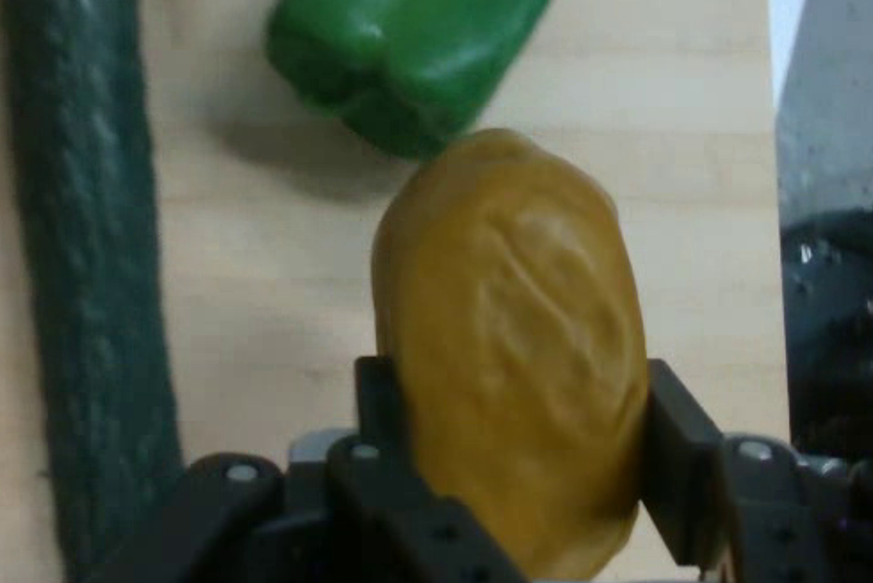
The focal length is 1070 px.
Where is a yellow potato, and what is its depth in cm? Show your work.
Position in the image: (512, 330)
Edges: (402, 384), (643, 330)
Size in the image = sqrt((643 - 402)^2 + (384 - 330)^2) = 247 px
Actual size: about 3.9 cm
Depth = focal length * actual size / size in the image = 1070 * 3.9 / 247 = 16.9 cm
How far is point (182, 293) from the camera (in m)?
0.318
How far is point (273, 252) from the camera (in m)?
0.322
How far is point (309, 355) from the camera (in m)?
0.318
